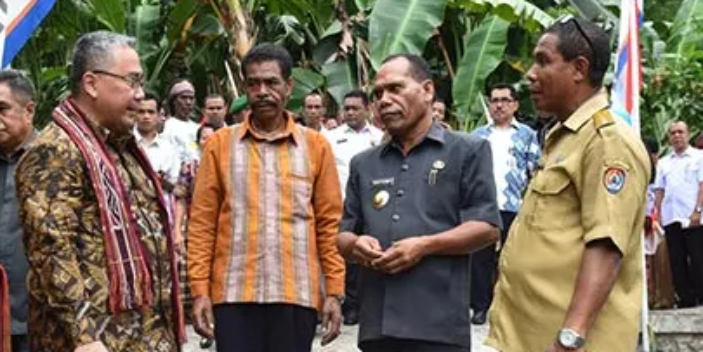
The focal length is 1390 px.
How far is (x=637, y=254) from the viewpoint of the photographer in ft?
13.8

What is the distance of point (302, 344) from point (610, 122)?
5.66 ft

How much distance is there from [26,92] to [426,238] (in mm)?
1831

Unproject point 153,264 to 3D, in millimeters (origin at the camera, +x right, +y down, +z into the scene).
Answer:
(-603, 270, 4213)

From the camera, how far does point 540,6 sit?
1695 centimetres

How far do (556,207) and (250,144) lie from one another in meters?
1.63

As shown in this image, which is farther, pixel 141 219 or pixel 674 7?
pixel 674 7

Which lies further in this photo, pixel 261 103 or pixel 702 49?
pixel 702 49

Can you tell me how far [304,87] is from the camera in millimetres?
14064

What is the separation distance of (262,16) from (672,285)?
6098mm

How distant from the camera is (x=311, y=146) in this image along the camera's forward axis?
5599 millimetres

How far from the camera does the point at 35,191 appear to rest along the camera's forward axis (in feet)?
13.2

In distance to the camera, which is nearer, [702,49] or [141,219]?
[141,219]

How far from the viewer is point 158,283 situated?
421 centimetres

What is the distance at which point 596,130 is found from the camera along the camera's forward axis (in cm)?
419

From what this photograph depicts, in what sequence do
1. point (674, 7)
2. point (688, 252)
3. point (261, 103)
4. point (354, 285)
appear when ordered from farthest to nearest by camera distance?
point (674, 7), point (688, 252), point (354, 285), point (261, 103)

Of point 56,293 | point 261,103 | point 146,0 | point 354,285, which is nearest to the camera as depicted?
point 56,293

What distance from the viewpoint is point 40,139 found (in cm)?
410

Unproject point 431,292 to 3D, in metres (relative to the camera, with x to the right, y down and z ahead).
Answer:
(0.28, 0.41, 4.86)

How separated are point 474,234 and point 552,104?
693 millimetres

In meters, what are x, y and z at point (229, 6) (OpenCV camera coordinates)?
(-1.13, -1.58, 12.91)

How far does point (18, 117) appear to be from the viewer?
5.52 m

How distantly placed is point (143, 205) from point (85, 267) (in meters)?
0.33
